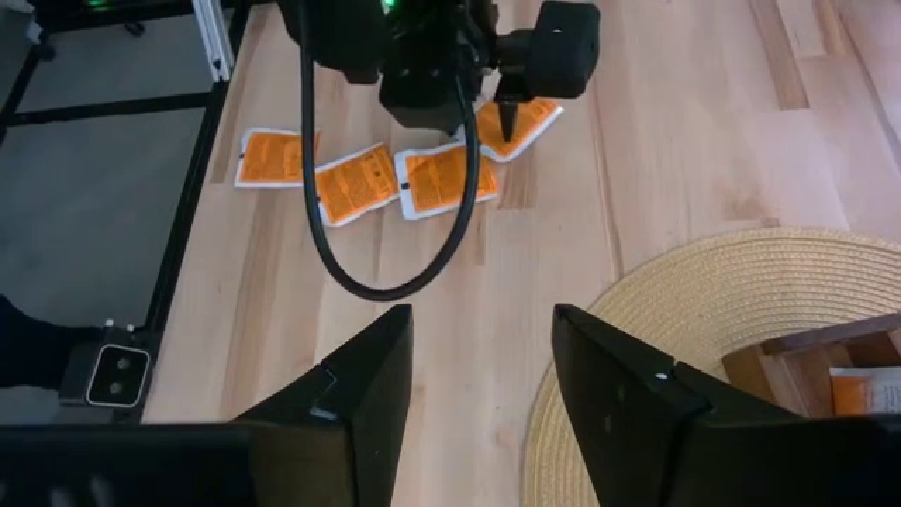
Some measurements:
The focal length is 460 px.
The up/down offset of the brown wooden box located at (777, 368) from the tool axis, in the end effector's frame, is 10 centimetres down.
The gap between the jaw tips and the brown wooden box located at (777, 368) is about 24 centimetres.
